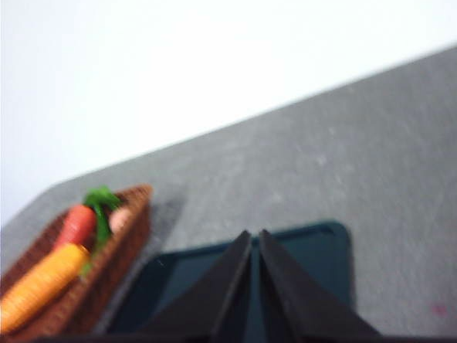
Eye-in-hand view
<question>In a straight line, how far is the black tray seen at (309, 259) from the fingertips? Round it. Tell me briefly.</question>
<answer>About 24 cm.</answer>
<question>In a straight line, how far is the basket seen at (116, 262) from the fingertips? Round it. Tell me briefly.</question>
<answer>About 38 cm.</answer>
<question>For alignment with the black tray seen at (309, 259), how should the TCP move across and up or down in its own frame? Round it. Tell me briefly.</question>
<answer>Move 6 cm to the right and 15 cm down.</answer>
